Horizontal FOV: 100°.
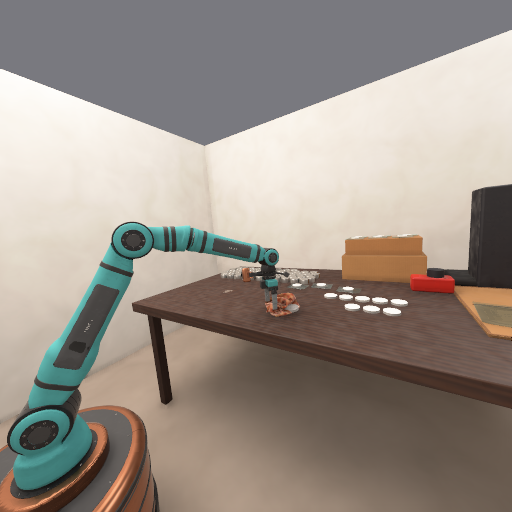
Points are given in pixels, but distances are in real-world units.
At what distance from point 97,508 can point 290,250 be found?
2.28m

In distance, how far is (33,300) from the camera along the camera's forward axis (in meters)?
1.57

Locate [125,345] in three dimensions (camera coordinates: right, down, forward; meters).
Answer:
(-1.289, 0.884, 2.112)

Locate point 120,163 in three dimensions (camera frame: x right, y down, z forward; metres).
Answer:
(-1.312, -0.896, 2.070)

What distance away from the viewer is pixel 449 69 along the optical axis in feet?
5.38

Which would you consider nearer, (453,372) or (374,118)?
(453,372)

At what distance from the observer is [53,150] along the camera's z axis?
5.438 ft

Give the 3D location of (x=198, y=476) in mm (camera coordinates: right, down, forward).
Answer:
(-277, 1061, 1029)

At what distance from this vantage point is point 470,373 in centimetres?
55.8

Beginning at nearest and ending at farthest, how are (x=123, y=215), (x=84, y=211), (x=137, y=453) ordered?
1. (x=137, y=453)
2. (x=84, y=211)
3. (x=123, y=215)

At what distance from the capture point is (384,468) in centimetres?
99.9

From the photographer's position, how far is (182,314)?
1132mm

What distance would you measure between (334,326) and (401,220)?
1.60 metres

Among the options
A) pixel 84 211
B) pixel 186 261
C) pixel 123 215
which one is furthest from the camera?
pixel 186 261

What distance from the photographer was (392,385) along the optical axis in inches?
58.45

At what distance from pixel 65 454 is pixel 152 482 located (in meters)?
0.39

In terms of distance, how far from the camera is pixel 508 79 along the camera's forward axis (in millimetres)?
1497

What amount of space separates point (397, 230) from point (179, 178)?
2463 mm

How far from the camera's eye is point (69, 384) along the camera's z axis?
63.5 cm

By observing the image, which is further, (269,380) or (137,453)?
(269,380)

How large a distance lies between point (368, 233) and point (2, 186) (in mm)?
2901

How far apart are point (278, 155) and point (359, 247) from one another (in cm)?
153.8

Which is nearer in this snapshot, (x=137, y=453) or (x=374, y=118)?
(x=137, y=453)
